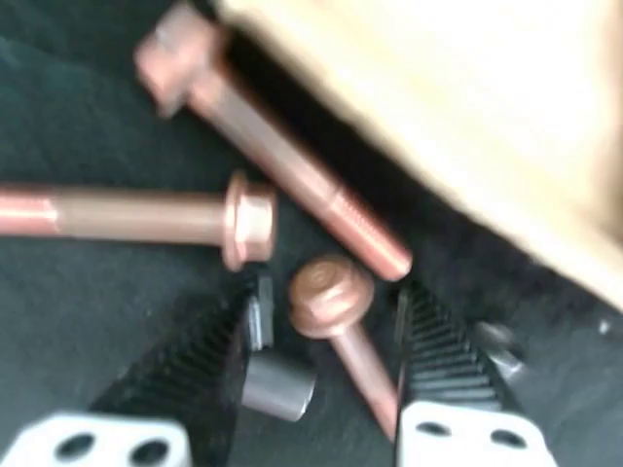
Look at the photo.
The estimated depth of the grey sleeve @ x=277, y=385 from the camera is 11.9 centimetres.
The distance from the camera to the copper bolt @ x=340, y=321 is 11.0 centimetres.
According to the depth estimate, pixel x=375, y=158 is 10.7 centimetres from the camera.
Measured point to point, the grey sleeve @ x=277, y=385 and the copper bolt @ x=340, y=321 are 2.7 centimetres apart.
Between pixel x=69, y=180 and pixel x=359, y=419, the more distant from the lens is pixel x=359, y=419.
